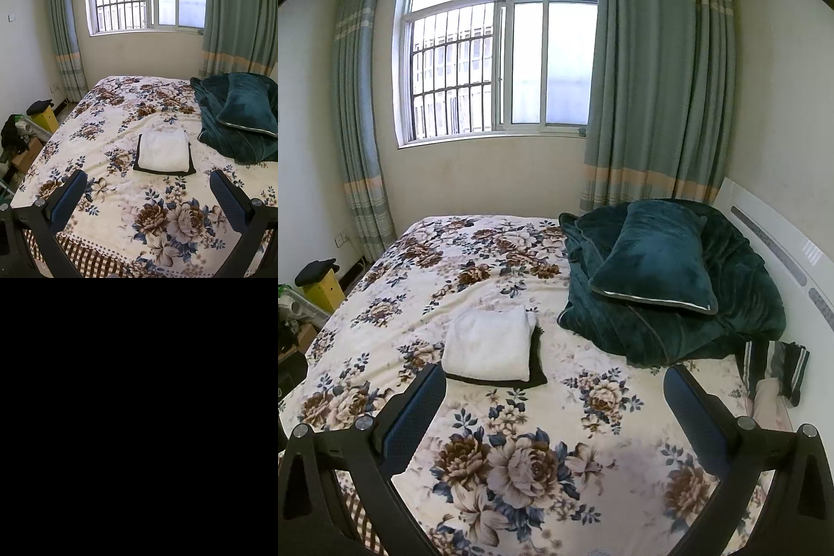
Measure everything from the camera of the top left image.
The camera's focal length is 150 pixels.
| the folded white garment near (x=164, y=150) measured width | 24 centimetres |
